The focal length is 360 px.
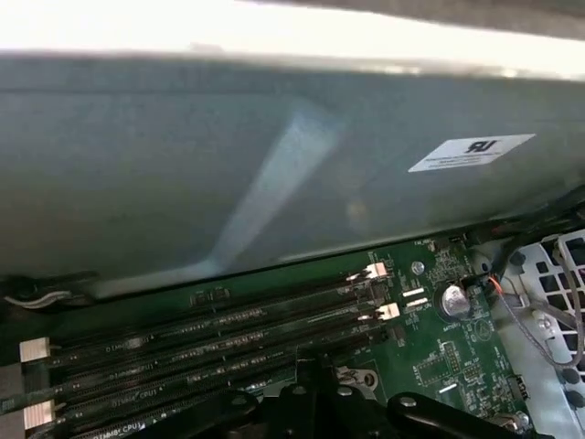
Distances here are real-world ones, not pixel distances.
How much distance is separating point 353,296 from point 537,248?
0.156m

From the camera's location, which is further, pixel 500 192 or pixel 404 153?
pixel 500 192

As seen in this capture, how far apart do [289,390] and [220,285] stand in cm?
6.8

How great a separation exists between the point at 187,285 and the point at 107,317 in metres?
0.034

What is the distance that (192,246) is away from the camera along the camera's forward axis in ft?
0.407

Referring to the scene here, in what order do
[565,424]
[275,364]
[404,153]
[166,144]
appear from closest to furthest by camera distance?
[166,144] → [404,153] → [275,364] → [565,424]

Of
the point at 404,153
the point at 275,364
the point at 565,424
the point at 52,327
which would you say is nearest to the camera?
the point at 404,153

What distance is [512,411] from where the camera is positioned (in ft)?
0.659

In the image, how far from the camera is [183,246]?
0.399ft

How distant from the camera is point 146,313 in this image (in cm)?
15.1

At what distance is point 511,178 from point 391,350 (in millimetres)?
103

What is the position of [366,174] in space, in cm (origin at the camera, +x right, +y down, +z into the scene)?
(1.9, -1.2, 9.1)

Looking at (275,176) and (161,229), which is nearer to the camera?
(275,176)

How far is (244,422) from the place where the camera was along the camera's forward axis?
0.093 meters

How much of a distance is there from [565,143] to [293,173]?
0.084 meters

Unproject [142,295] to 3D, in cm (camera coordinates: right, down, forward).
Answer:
(-6.4, 3.1, 15.4)

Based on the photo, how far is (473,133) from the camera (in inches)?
3.22

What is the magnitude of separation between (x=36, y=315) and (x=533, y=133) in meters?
0.176

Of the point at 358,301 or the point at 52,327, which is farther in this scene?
the point at 358,301

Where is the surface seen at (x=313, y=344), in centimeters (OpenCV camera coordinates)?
(1.0, 5.7, 17.0)

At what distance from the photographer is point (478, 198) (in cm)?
14.9

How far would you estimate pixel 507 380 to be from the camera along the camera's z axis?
0.205 m

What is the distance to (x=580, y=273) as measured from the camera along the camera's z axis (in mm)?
227
